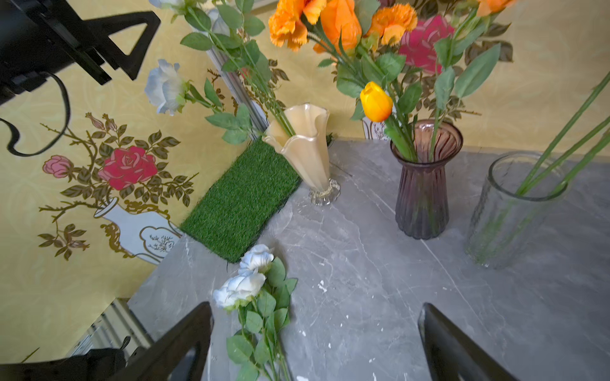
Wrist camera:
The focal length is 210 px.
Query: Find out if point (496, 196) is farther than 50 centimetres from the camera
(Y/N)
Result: N
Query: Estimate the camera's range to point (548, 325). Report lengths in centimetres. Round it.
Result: Its depth is about 32 centimetres.
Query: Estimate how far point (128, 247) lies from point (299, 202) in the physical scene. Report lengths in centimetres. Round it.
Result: Around 52 centimetres, point to point.
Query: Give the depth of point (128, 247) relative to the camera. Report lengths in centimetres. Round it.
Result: Roughly 63 centimetres.
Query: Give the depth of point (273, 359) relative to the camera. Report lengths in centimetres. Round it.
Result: 40 centimetres.
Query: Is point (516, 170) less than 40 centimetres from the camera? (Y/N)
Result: Y
